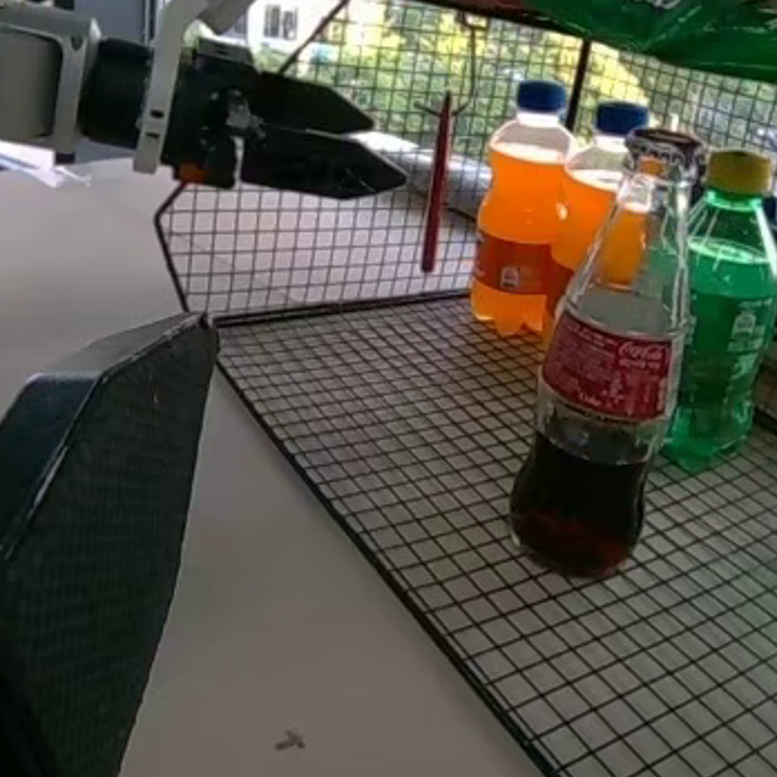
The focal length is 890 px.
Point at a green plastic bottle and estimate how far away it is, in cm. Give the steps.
Location: (733, 260)
Endpoints: (712, 463), (746, 152)
Span in pixels = √((746 - 712)² + (463 - 152)²) = 313 px
Actual span ≈ 15.2 cm
Distance = focal length × actual span / span in pixels = 890 × 15.2 / 313 = 43.2 cm
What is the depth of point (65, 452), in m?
0.067
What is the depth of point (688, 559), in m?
0.373
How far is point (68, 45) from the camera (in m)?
0.363
